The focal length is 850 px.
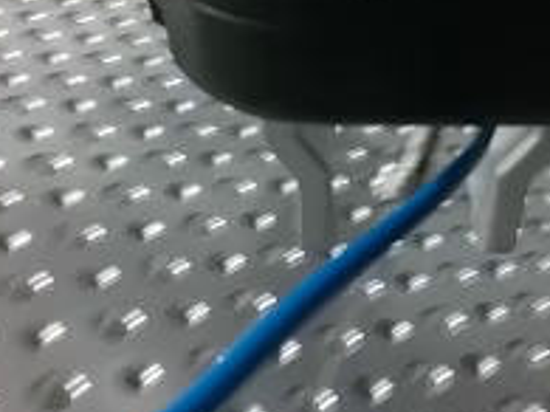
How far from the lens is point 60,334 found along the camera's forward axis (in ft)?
0.528

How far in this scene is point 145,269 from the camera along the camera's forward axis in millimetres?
182

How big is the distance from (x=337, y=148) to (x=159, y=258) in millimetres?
81

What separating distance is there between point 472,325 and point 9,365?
98 millimetres

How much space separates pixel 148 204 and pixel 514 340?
0.090 meters

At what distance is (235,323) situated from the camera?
0.572ft

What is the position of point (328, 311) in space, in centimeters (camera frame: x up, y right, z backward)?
(-2.3, 1.2, -18.4)

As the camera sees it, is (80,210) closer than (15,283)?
No

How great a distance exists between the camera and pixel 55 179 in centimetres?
20.2

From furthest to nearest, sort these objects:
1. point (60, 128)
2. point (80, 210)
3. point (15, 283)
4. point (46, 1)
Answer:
point (46, 1) → point (60, 128) → point (80, 210) → point (15, 283)

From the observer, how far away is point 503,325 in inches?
7.66

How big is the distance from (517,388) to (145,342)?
0.077 m

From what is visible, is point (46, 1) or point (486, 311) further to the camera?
point (46, 1)

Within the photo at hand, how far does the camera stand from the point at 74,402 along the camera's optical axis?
0.149 meters

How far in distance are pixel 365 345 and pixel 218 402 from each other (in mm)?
37

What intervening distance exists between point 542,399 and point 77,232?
104 mm

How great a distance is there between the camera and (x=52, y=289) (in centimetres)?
17.1

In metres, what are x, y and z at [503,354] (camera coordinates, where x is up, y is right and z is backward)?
(-0.033, 0.050, -0.186)

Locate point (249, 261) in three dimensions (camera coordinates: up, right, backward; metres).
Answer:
(-0.012, -0.006, -0.192)

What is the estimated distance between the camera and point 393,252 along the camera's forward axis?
209mm

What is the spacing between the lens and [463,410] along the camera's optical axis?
0.549 feet

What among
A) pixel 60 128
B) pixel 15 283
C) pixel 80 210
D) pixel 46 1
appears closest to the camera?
pixel 15 283

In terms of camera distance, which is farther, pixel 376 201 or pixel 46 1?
pixel 46 1
